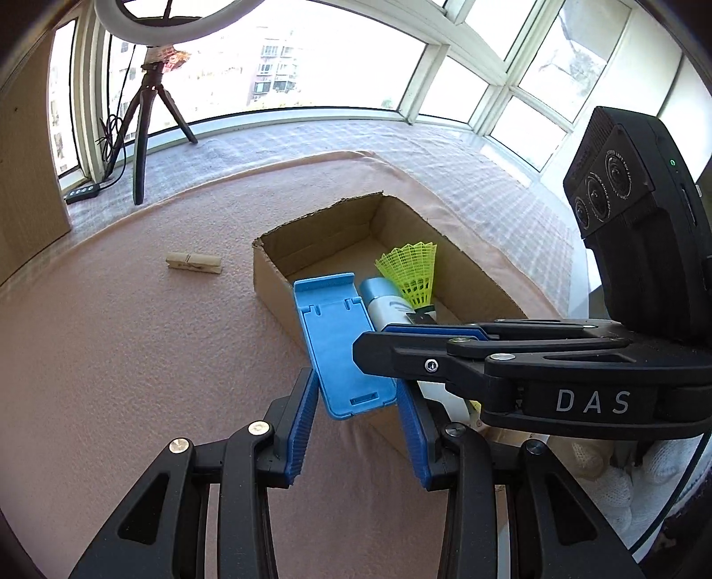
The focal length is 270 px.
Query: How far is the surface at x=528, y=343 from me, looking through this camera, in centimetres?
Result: Close to 7.7cm.
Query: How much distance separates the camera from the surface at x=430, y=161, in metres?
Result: Close to 0.599m.
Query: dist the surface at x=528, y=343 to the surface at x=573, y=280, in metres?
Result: It's about 0.651m.
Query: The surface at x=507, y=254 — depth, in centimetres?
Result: 44.3cm from the camera.
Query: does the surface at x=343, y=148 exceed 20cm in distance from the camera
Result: Yes.
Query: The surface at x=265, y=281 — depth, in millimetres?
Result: Approximately 203mm.
